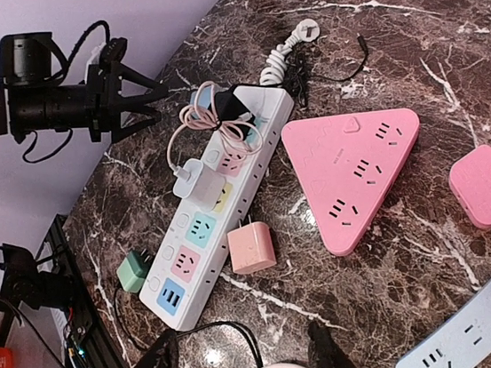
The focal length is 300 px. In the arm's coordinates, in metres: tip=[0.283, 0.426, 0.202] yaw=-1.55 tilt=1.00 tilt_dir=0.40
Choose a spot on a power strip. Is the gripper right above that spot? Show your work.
Power strip: at (192, 254)
Where the gripper would land: (349, 326)
Error right in the picture ≈ -0.155 m
Error up in the picture ≈ 0.082 m
Picture right, in the arm's axes = (cos(yaw), sin(yaw)) = (cos(-1.55), sin(-1.55)) = (0.021, -1.000)
Picture up, in the arm's axes = (-sin(yaw), cos(yaw)) = (1.000, 0.021)
Move = error right × picture right + error up × picture up = -0.155 × (0.021, -1.000) + 0.082 × (1.000, 0.021) = (0.079, 0.157) m
Goal = tip + move = (0.283, 0.426) + (0.079, 0.157) = (0.362, 0.583) m
Distance to move = √(0.079² + 0.157²) = 0.176 m
Lined up (within 0.02 m)? 0.176 ≥ 0.02, so no
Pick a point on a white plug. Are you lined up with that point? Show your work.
White plug: at (200, 185)
Where the gripper would land: (349, 326)
Error right in the picture ≈ -0.119 m
Error up in the picture ≈ 0.141 m
Picture right, in the arm's axes = (cos(yaw), sin(yaw)) = (cos(-1.55), sin(-1.55)) = (0.021, -1.000)
Picture up, in the arm's axes = (-sin(yaw), cos(yaw)) = (1.000, 0.021)
Move = error right × picture right + error up × picture up = -0.119 × (0.021, -1.000) + 0.141 × (1.000, 0.021) = (0.139, 0.122) m
Goal = tip + move = (0.283, 0.426) + (0.139, 0.122) = (0.422, 0.548) m
Distance to move = √(0.139² + 0.122²) = 0.185 m
Lined up (within 0.02 m)? 0.185 ≥ 0.02, so no
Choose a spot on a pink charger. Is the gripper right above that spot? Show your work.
Pink charger: at (484, 185)
Where the gripper would land: (349, 326)
Error right in the picture ≈ 0.141 m
Error up in the picture ≈ 0.096 m
Picture right, in the arm's axes = (cos(yaw), sin(yaw)) = (cos(-1.55), sin(-1.55)) = (0.021, -1.000)
Picture up, in the arm's axes = (-sin(yaw), cos(yaw)) = (1.000, 0.021)
Move = error right × picture right + error up × picture up = 0.141 × (0.021, -1.000) + 0.096 × (1.000, 0.021) = (0.099, -0.139) m
Goal = tip + move = (0.283, 0.426) + (0.099, -0.139) = (0.382, 0.287) m
Distance to move = √(0.099² + (-0.139)²) = 0.171 m
Lined up (within 0.02 m)? 0.171 ≥ 0.02, so no
